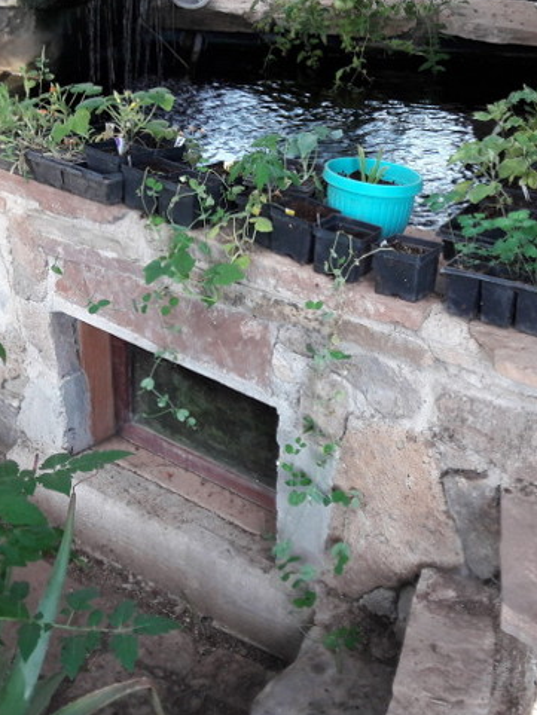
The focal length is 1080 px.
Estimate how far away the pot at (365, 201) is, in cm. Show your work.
Endpoints: (325, 189), (421, 189)
True span ≈ 20.3 cm
Span in pixels = 421 − 325 = 96 px
Depth = focal length × true span ÷ span in pixels = 1080 × 20.3 ÷ 96 = 228.4 cm
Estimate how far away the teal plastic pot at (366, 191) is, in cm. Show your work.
Endpoints: (325, 190), (421, 190)
True span ≈ 20.1 cm
Span in pixels = 421 − 325 = 96 px
Depth = focal length × true span ÷ span in pixels = 1080 × 20.1 ÷ 96 = 226.1 cm
